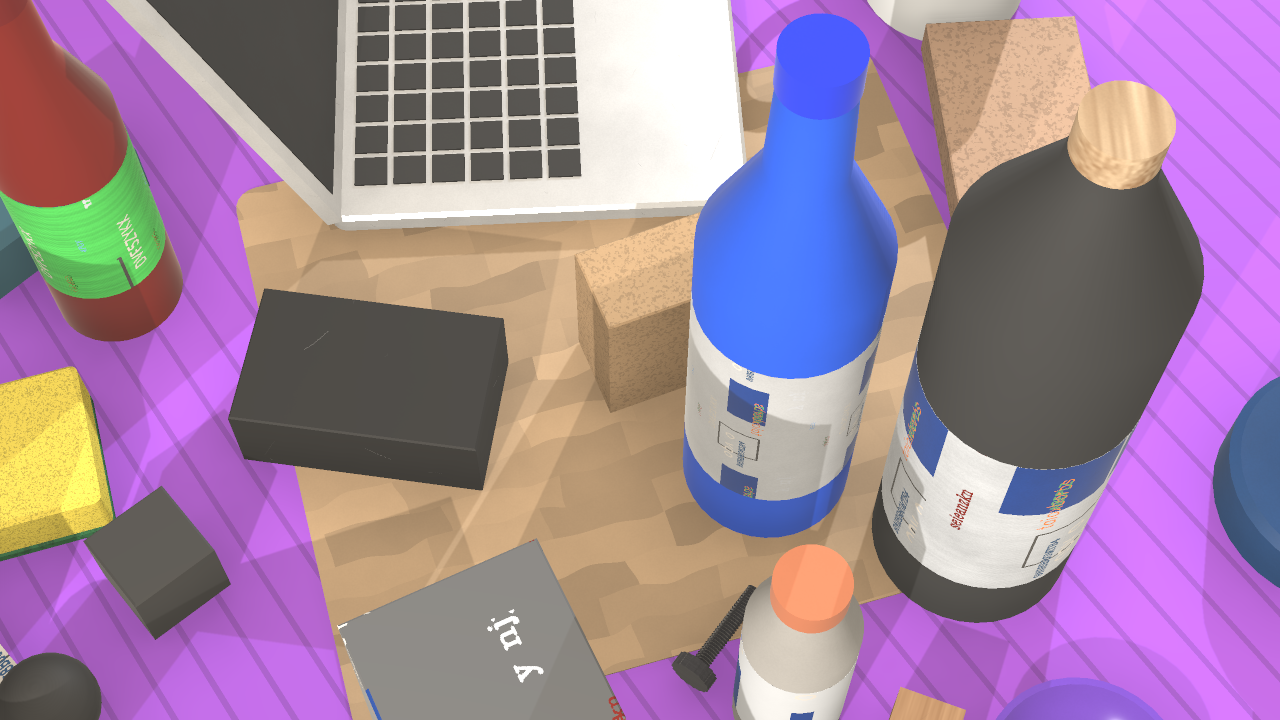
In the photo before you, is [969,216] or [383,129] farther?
[383,129]

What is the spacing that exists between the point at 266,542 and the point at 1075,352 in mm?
393

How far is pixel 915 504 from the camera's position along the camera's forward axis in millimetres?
772

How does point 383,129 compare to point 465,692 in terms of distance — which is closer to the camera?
point 465,692

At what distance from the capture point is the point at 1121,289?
61.5 centimetres

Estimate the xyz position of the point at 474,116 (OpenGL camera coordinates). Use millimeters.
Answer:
(-83, 122, -949)

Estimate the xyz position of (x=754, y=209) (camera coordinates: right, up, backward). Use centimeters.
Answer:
(4.0, 5.3, -66.9)

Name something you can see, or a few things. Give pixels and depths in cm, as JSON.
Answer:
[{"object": "bottle", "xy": [799, 640], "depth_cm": 70.6}]

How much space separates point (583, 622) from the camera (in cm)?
83.3

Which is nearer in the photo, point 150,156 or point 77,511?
point 77,511

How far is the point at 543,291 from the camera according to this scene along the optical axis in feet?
3.003

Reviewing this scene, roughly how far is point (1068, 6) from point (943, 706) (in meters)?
0.408

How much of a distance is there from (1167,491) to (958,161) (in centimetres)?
18.8

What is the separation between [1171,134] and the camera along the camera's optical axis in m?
0.580

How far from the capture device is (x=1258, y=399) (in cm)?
85.1

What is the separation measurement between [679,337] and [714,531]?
0.089 meters

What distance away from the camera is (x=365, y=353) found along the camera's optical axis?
0.850 m

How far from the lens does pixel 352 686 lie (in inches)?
32.24
